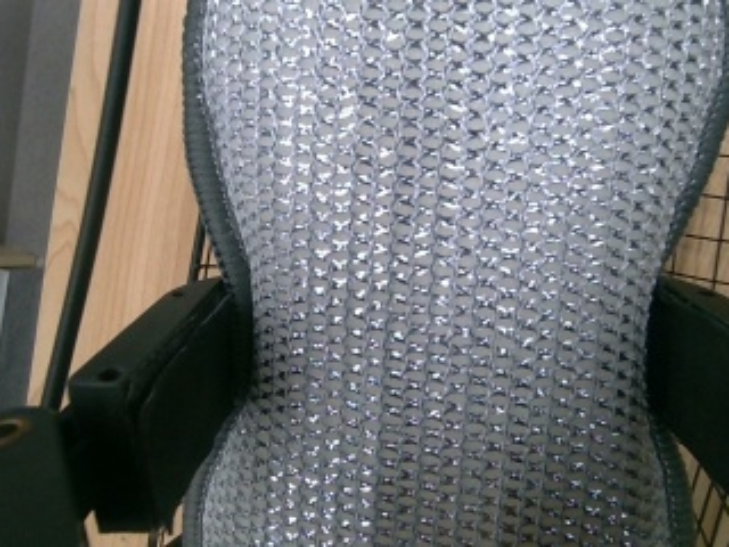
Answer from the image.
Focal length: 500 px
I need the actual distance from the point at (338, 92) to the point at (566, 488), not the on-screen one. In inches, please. Estimated: 3 in.
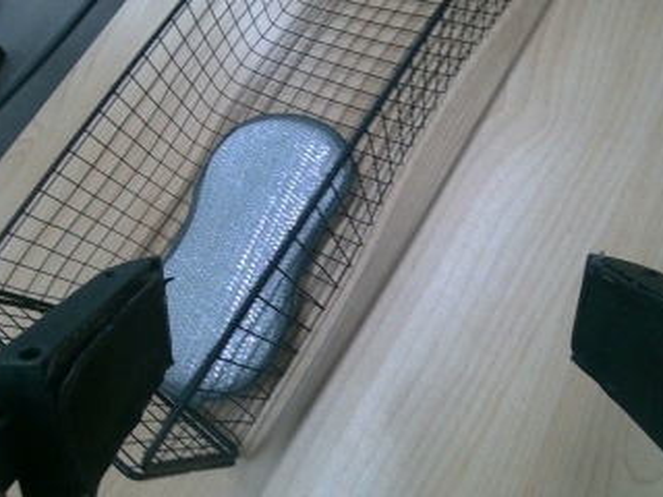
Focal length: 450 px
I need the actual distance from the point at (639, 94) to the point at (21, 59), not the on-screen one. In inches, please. Estimated: 67 in.
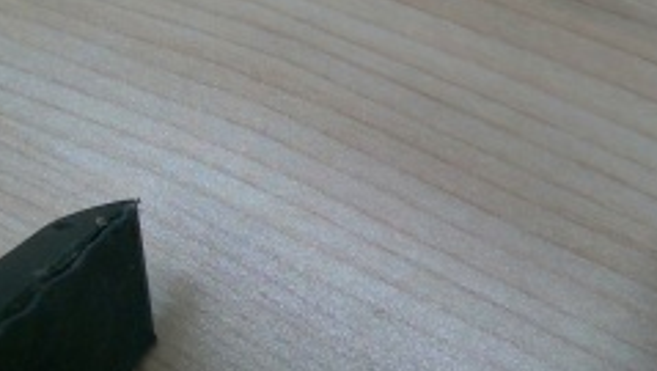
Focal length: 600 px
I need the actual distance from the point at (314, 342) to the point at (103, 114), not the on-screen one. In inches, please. Estimated: 3 in.
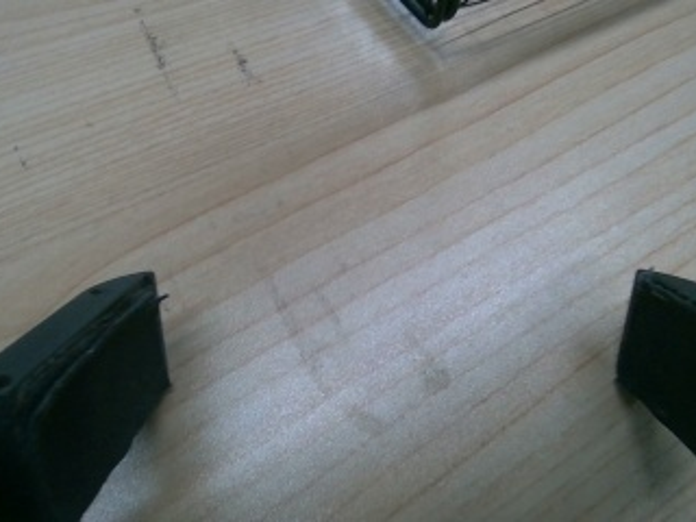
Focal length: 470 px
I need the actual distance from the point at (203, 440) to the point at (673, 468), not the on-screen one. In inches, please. Estimated: 4 in.
